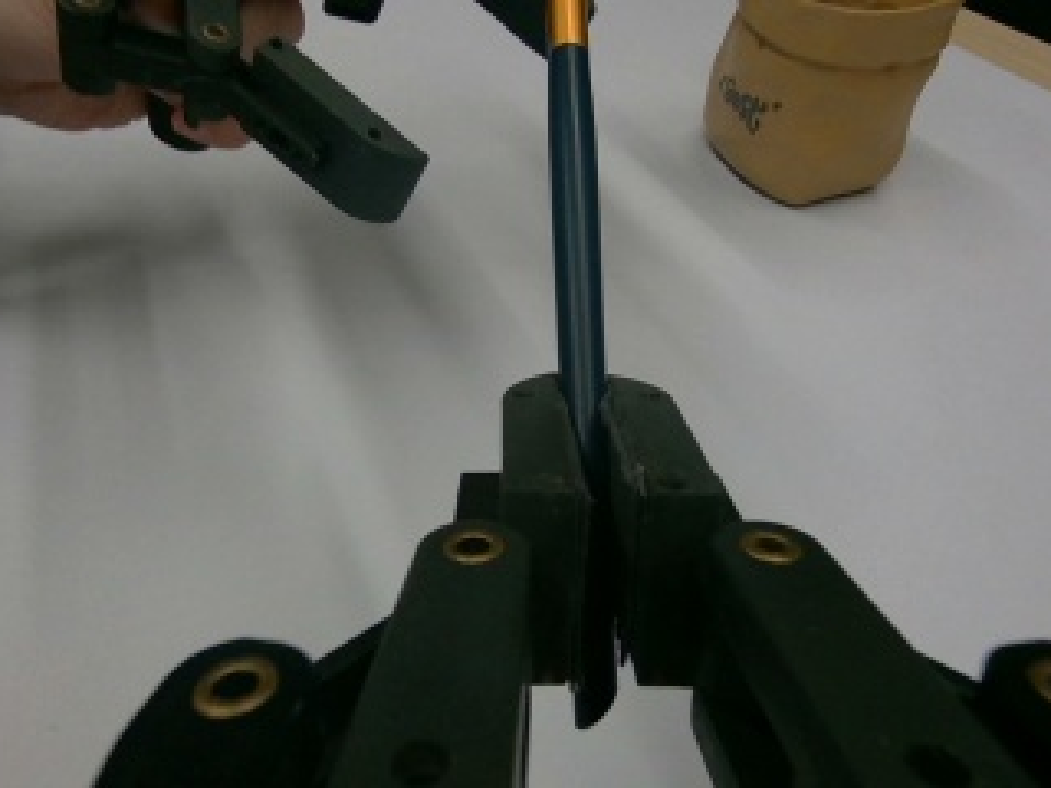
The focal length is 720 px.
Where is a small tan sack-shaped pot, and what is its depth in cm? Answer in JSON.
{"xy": [826, 60], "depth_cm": 24.6}
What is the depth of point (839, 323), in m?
0.243
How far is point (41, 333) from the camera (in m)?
0.244
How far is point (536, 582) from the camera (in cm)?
7.6
